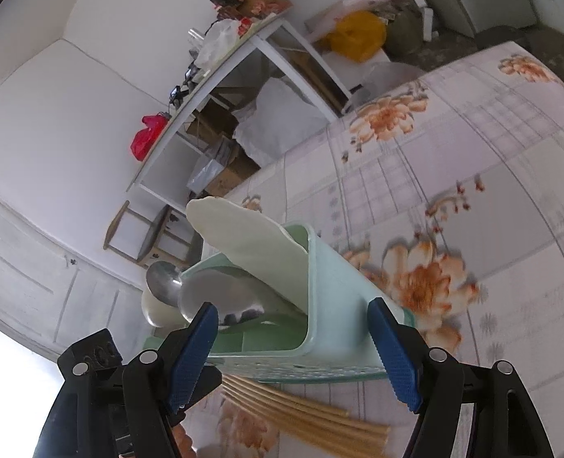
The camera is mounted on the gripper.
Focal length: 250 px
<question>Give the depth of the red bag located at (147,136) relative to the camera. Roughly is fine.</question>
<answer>46 inches</answer>
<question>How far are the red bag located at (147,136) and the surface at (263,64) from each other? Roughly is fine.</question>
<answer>36 inches</answer>
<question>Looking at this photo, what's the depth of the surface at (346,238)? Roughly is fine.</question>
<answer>10 inches</answer>
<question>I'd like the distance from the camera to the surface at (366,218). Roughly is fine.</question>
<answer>10 inches</answer>
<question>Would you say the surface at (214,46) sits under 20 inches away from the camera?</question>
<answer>no</answer>
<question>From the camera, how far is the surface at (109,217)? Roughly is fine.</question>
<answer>64 inches</answer>
